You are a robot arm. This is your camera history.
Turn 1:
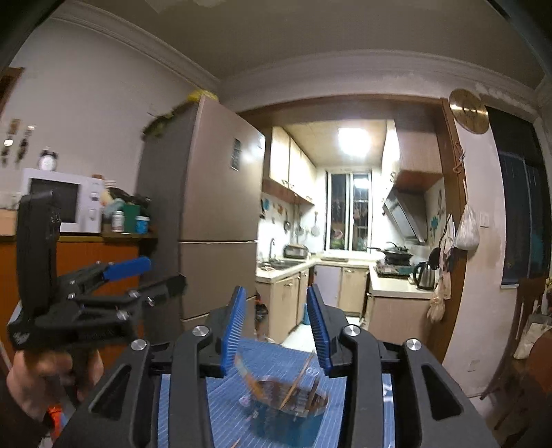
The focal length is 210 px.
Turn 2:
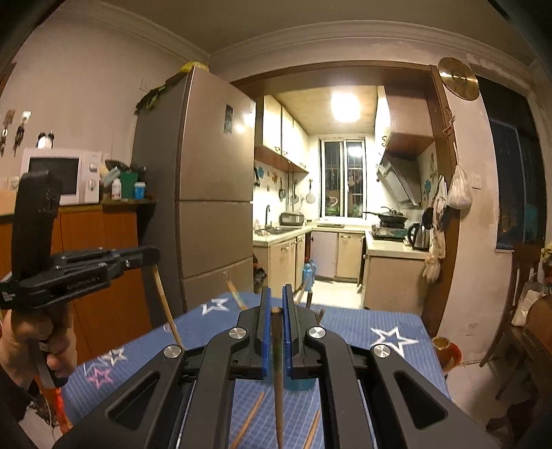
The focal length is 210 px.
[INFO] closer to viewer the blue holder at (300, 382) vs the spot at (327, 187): blue holder at (300, 382)
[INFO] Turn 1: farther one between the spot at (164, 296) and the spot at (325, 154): spot at (325, 154)
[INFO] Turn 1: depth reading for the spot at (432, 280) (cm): 125.8
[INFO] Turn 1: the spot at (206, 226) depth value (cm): 92.8
